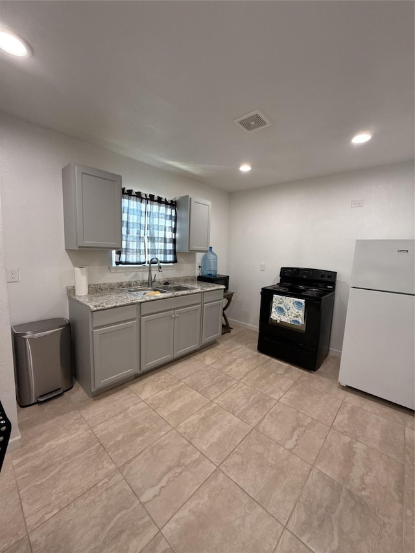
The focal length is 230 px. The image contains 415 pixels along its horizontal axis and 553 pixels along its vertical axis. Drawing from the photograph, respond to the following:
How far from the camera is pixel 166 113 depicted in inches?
71.5

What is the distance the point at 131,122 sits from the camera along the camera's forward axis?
1972 mm

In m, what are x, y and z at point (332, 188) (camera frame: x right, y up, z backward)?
(1.72, 1.20, -3.10)

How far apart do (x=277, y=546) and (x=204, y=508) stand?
396 millimetres

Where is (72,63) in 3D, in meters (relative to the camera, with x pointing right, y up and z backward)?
(-0.81, 1.28, -1.35)

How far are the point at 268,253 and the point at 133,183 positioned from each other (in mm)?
2319

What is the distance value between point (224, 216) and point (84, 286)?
2.74 metres

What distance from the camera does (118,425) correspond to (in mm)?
1808

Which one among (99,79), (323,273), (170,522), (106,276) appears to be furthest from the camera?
(323,273)

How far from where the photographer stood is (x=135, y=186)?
284 centimetres

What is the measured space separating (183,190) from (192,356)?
2.41m

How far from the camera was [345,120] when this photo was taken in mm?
1809

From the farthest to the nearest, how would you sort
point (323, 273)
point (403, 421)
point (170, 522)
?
point (323, 273), point (403, 421), point (170, 522)

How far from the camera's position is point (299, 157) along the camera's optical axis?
2.56 m

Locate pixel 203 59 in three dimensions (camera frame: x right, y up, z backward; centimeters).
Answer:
(-2, 124, -129)

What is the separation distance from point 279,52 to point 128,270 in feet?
8.01

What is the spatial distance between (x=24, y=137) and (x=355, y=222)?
3726mm

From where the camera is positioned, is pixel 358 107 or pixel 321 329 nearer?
pixel 358 107

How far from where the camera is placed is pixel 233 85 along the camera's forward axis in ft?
4.82

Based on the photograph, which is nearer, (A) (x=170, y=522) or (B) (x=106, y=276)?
(A) (x=170, y=522)

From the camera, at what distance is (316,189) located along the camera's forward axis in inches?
128

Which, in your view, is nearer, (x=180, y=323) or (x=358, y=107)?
(x=358, y=107)

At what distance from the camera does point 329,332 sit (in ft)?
10.3
